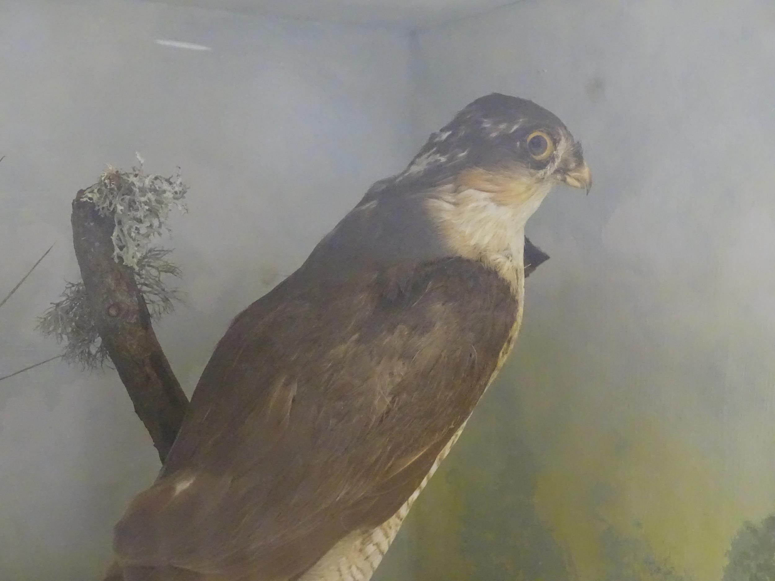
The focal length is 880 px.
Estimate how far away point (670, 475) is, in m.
0.380
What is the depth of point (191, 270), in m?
0.399
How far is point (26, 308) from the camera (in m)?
0.379
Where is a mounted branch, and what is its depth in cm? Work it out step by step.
Location: (124, 293)
Edge pixels: (110, 169), (161, 460)
Size in the image = √((161 - 110)² + (460 - 169)²) = 295 px
True size ≈ 11.5 cm
Distance from the camera = focal length · true size / size in the image = 880 · 11.5 / 295 = 34.3 cm
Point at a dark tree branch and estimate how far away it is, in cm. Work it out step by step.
Location: (127, 327)
Edge pixels: (76, 197), (171, 445)
Size in the image = √((171 - 76)² + (445 - 197)²) = 266 px
True size ≈ 10.5 cm
Distance from the camera = focal length · true size / size in the image = 880 · 10.5 / 266 = 34.7 cm
